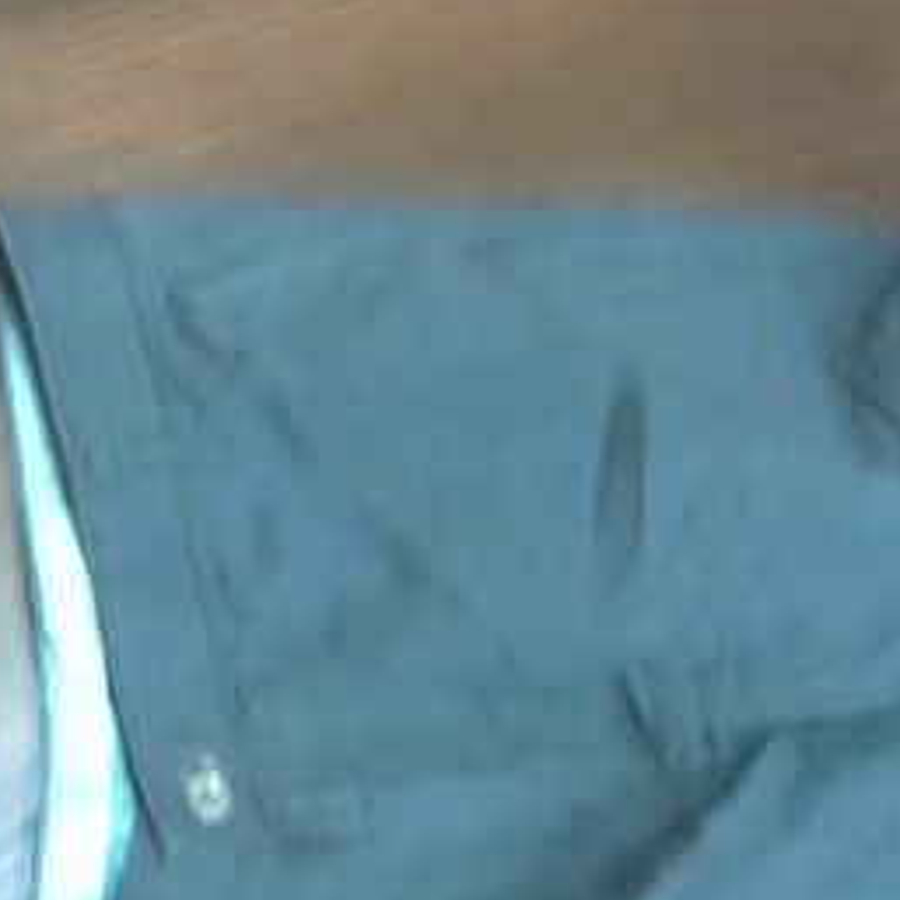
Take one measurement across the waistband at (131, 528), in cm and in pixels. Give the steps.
Actual size ~ 19.7 cm
Endpoints: (46, 216), (202, 783)
Size in the image = sqrt((202 - 46)**2 + (783 - 216)**2) = 588 px
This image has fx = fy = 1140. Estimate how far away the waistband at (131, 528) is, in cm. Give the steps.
Distance from the camera = focal length * actual size / size in the image = 1140 * 19.7 / 588 = 38.2 cm
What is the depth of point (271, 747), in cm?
38.1
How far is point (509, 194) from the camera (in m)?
0.48
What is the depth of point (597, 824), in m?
0.41
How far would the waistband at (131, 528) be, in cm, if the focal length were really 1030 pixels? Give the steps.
Distance from the camera = focal length * actual size / size in the image = 1030 * 19.7 / 588 = 34.5 cm
